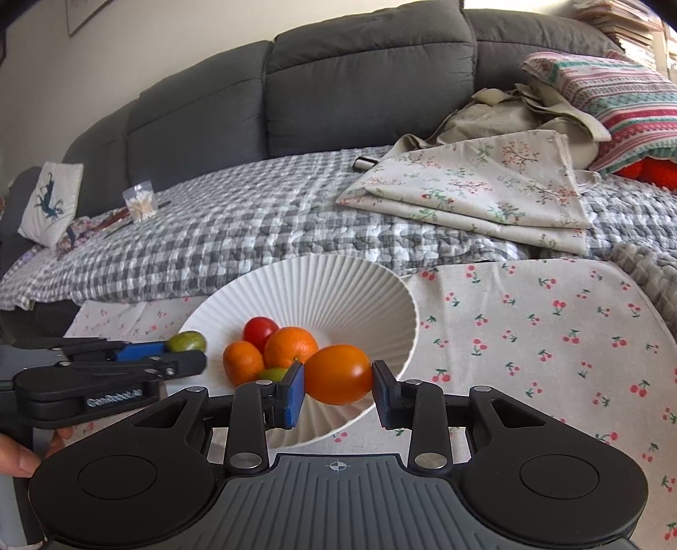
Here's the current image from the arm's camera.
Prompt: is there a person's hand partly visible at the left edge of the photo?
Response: yes, there is

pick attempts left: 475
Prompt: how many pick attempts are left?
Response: there are 475 pick attempts left.

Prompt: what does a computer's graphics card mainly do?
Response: it renders the images and video that show up on the screen.

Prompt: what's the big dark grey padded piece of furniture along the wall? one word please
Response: sofa

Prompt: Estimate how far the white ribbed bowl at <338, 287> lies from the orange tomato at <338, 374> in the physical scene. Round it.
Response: 18 cm.

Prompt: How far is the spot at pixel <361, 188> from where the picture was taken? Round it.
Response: 36 cm.

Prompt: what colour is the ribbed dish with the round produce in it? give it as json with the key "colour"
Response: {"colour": "white"}

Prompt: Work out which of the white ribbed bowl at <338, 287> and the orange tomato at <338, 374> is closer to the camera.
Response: The orange tomato.

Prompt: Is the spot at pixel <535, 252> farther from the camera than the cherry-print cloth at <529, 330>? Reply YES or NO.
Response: YES.

